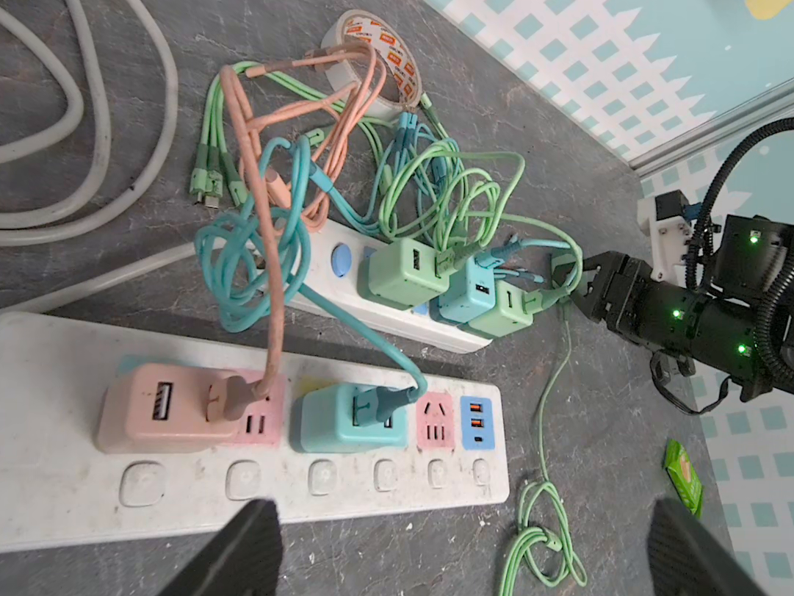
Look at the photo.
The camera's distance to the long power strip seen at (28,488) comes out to 0.18m.
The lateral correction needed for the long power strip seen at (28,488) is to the left.
